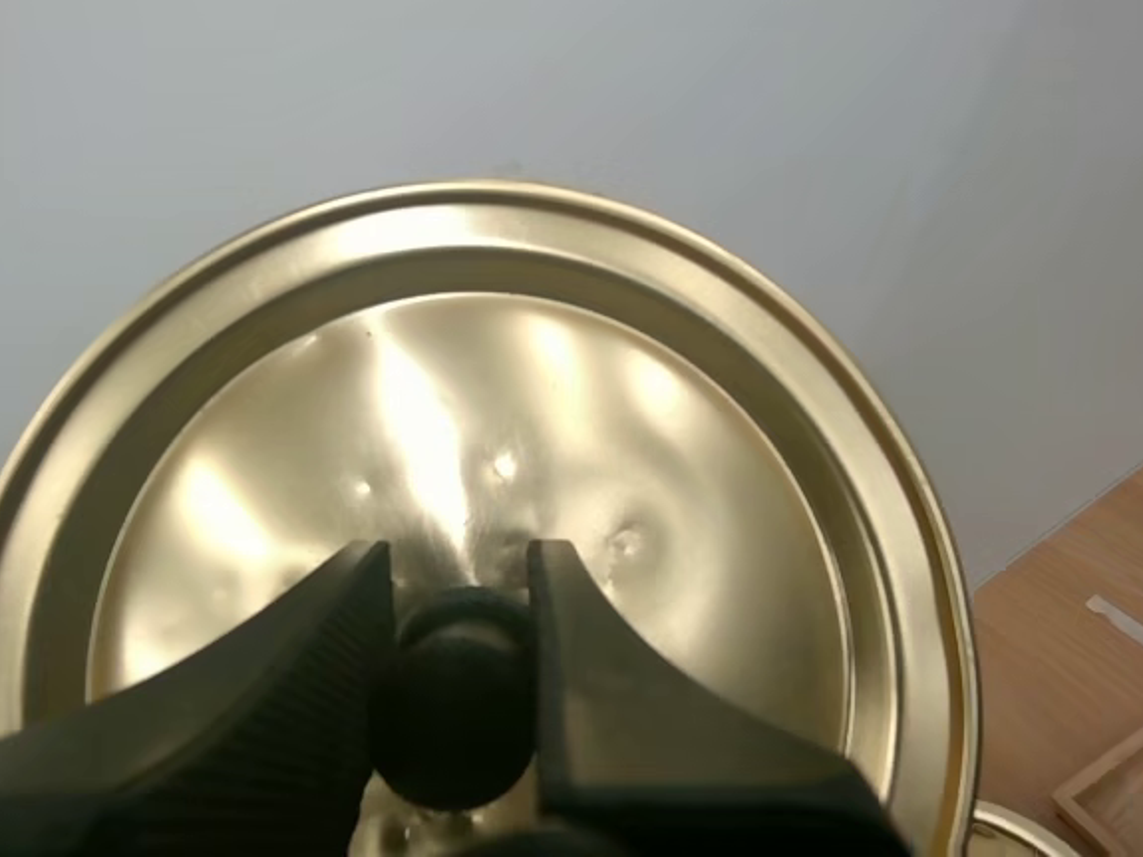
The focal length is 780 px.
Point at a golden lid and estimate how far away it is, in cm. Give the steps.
Position in the image: (688, 480)
Edges: (19, 445), (948, 541)
Size in pixels = √((948 - 19)² + (541 - 445)²) = 934 px
True size ≈ 16.0 cm
Distance = focal length × true size / size in pixels = 780 × 16.0 / 934 = 13.4 cm
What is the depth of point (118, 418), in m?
0.137
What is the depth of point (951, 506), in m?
0.561
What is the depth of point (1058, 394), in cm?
55.0
